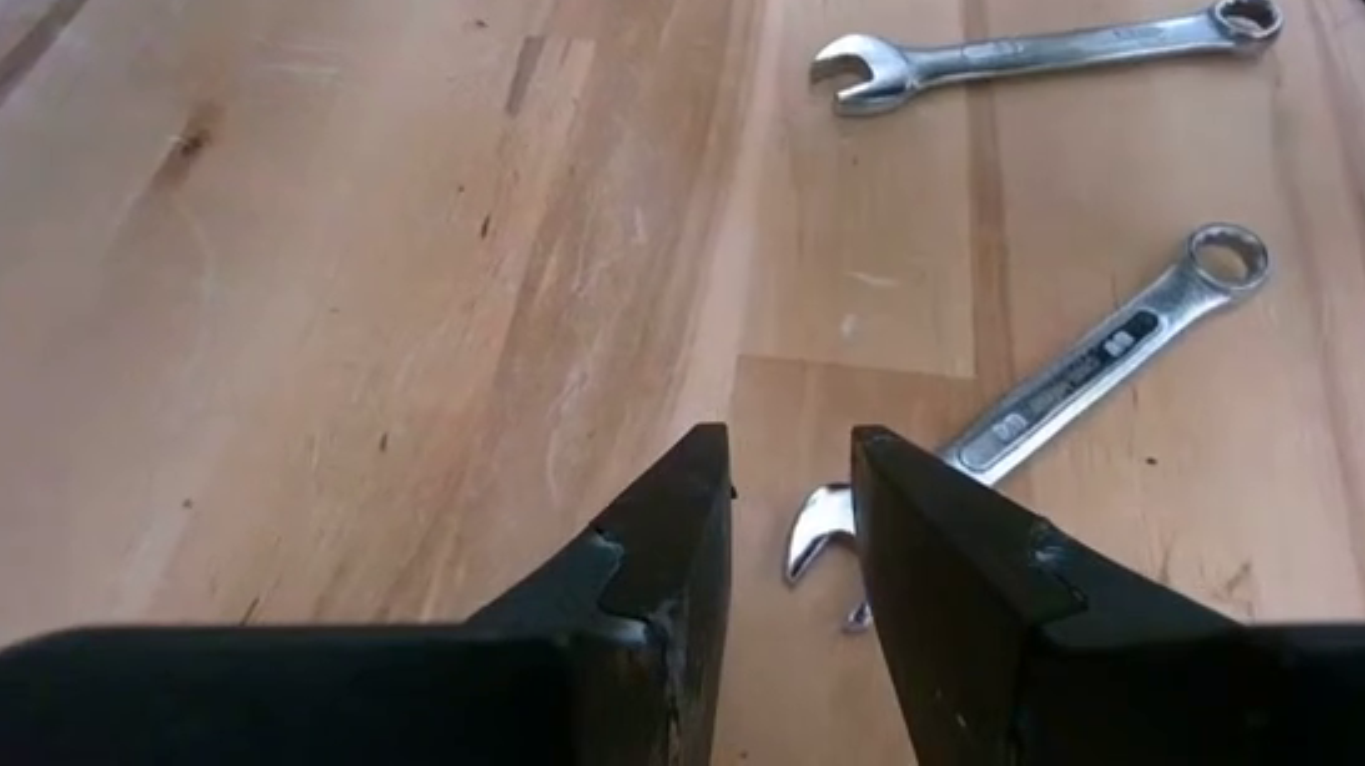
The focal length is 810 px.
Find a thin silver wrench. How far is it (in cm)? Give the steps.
Position in the image: (1233, 28)
Edges: (812, 80), (1278, 32)
Apparent size = √((1278 − 812)² + (80 − 32)²) = 468 px
Physical size ≈ 11.4 cm
Depth = focal length × physical size ÷ apparent size = 810 × 11.4 ÷ 468 = 19.7 cm
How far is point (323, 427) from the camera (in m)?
0.144
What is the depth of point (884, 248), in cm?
16.5
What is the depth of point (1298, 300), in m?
0.157
